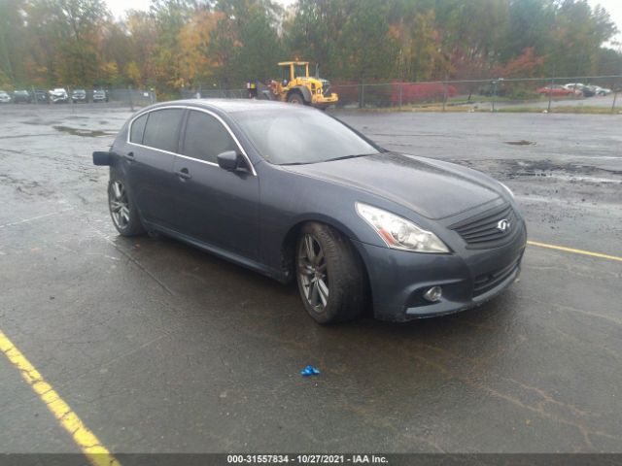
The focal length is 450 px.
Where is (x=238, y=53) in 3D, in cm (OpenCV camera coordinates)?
(-647, -1602, 4041)

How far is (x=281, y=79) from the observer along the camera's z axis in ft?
99.2

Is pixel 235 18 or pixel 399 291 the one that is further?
pixel 235 18

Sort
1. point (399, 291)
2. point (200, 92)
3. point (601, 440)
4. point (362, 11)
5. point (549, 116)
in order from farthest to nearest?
point (200, 92) > point (362, 11) > point (549, 116) > point (399, 291) > point (601, 440)

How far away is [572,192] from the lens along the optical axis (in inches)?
277

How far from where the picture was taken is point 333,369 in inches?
113

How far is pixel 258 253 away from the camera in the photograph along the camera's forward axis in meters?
3.73

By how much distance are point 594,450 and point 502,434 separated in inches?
15.9

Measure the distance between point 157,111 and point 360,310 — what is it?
3.31 meters

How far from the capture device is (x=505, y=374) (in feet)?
9.09

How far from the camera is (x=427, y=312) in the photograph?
9.66ft

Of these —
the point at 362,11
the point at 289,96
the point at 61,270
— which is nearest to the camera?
the point at 61,270

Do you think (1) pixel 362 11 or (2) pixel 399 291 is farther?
(1) pixel 362 11

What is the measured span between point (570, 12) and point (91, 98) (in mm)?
69349

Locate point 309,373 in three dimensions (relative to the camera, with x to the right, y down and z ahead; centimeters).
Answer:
(-1, 88, 283)

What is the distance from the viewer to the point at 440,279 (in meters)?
2.90

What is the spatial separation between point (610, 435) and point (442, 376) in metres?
0.87

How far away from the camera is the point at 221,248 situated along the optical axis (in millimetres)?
4105

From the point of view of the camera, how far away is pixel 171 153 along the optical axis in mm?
4531

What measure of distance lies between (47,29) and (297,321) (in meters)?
72.4

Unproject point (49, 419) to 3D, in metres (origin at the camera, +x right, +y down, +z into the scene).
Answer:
(-1.45, 1.04, 2.51)

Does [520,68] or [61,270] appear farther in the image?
[520,68]

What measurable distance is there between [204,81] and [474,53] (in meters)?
35.9
